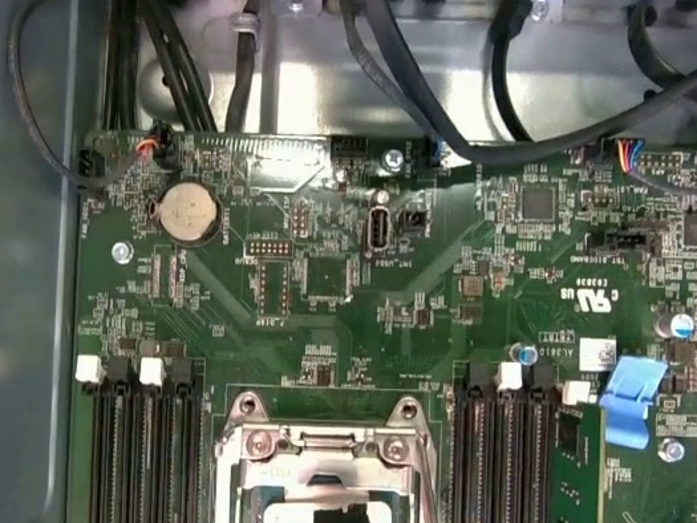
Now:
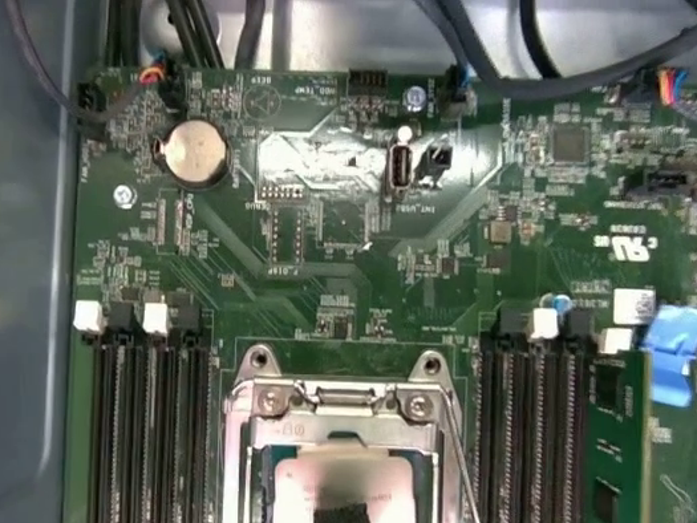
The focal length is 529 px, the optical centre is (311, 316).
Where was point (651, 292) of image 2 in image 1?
[613, 342]
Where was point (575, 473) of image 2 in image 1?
[541, 511]
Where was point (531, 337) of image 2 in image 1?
[499, 388]
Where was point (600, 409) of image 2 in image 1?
[563, 454]
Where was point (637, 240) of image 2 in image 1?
[600, 293]
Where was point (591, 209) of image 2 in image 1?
[557, 263]
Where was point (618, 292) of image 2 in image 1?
[582, 341]
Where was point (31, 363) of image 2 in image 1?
[35, 412]
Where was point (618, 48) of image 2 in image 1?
[584, 108]
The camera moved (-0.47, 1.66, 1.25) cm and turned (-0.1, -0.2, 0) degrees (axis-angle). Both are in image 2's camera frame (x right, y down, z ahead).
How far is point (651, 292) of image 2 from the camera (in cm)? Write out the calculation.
Same point in image 1: (613, 342)
Lens distortion: small
With the camera's turn undone = (613, 342) rotated by (0.1, 0.2, 0) degrees = (615, 341)
Parallax in y = 341 - 292 = 49 px
Pixels from centre = 341 - 316 = 25 px
Depth = (focal length × move down - pixels from centre × move ahead) / parallax = (529 × 1.66 - 25 × 1.25) / 49 = (878.14 - 31.25) / 49 = 846.89 / 49 = 17.3 cm
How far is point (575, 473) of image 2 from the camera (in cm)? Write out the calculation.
Same point in image 1: (541, 511)
Lens distortion: small
With the camera's turn undone = (541, 511) rotated by (0.1, 0.2, 0) degrees = (543, 510)
Parallax in y = 510 - 473 = 37 px
Pixels from centre = 510 - 316 = 194 px
Depth = (focal length × move down - pixels from centre × move ahead) / parallax = (529 × 1.66 - 194 × 1.25) / 37 = (878.14 - 242.5) / 37 = 635.64 / 37 = 17.2 cm
